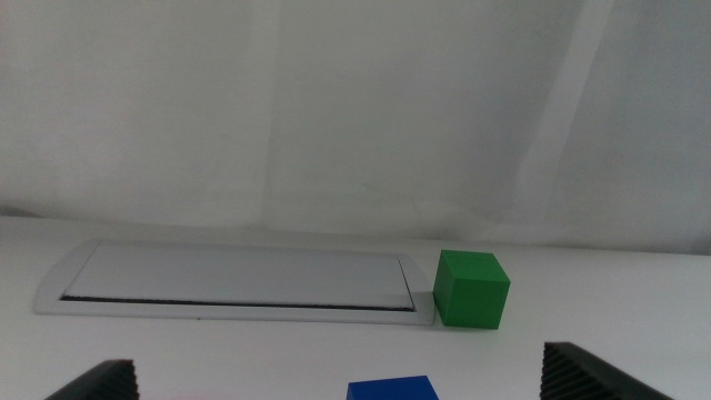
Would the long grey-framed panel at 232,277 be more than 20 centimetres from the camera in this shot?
Yep.
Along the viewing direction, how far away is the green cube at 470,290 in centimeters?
42.5
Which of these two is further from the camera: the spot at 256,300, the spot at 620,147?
spot at 620,147
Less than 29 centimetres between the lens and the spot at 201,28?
Nope.
